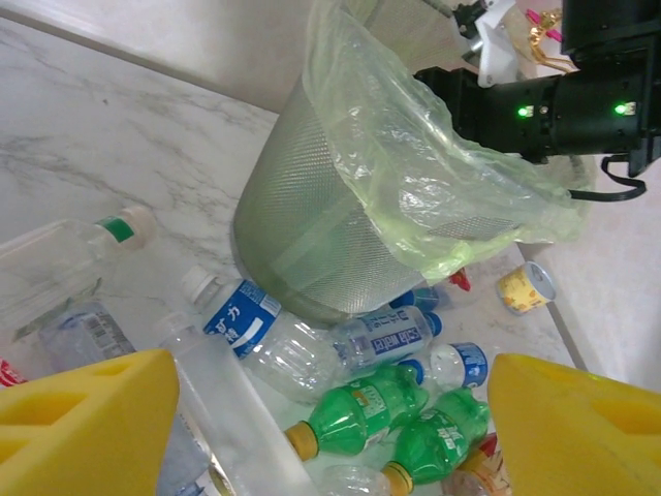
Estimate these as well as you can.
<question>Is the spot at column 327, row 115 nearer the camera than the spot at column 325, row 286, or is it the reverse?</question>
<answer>The spot at column 327, row 115.</answer>
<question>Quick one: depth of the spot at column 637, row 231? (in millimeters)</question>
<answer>709 millimeters.</answer>
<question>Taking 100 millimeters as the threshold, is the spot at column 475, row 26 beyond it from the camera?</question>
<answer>Yes.</answer>
